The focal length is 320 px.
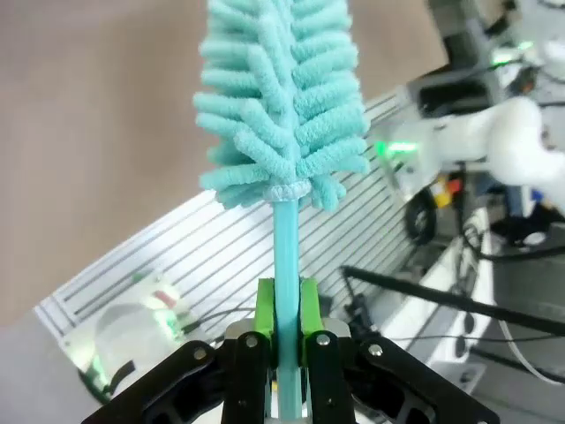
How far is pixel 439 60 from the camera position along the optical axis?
72.5 cm

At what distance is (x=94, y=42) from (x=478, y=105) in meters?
2.37

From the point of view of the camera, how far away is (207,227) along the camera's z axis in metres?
0.58

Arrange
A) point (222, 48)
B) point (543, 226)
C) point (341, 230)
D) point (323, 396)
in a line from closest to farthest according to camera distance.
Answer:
point (323, 396) < point (222, 48) < point (341, 230) < point (543, 226)

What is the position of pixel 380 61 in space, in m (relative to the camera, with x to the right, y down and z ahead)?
(0.205, -0.324, 0.595)

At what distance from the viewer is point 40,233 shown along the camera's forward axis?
0.31 metres

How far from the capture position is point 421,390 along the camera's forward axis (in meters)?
0.08

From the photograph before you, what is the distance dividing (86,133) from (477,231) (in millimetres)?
1104

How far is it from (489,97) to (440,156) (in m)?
1.66

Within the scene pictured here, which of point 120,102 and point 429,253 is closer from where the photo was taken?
point 120,102

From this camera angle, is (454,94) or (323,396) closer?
(323,396)

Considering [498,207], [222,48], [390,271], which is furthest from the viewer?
[498,207]

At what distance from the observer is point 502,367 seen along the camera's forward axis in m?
2.07

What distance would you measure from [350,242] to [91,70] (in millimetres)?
657

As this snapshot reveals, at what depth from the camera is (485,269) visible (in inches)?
40.87

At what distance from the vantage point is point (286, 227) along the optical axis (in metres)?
0.12

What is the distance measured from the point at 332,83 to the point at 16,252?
1.299ft

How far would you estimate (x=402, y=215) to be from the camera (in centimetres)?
88.1

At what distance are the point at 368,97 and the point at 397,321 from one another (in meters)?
0.55

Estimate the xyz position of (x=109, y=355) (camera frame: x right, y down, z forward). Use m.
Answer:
(-0.271, 0.216, 0.416)

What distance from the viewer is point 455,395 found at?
0.08 m

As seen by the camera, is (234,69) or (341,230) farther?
(341,230)

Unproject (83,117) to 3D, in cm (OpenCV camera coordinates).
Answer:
(-24.3, -12.1, 32.5)
